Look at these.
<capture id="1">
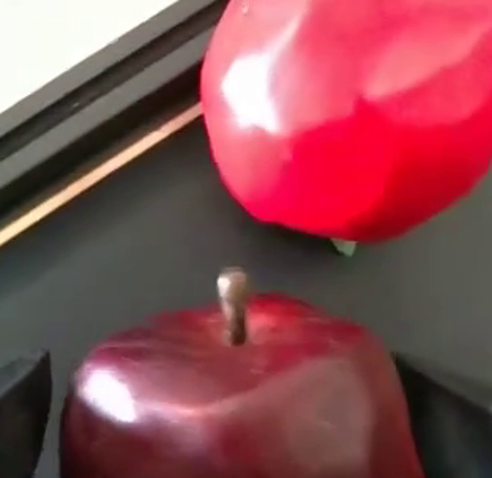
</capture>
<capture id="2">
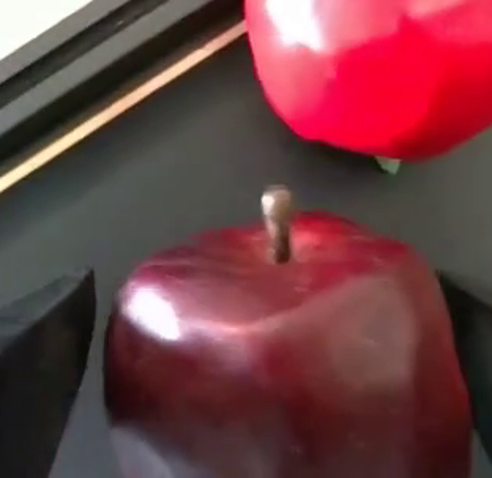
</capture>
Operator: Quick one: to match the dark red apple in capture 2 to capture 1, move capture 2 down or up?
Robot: Down.
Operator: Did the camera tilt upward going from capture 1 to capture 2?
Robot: No.
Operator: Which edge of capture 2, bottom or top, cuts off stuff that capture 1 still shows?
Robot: Top.
